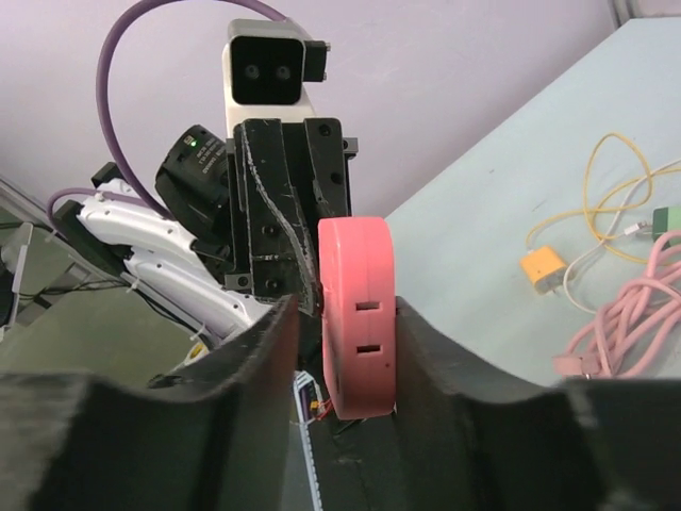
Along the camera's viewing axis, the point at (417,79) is 738 mm out.
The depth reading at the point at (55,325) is 1700 mm.
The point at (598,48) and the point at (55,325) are 2020 mm apart.
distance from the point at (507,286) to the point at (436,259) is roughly 139 mm
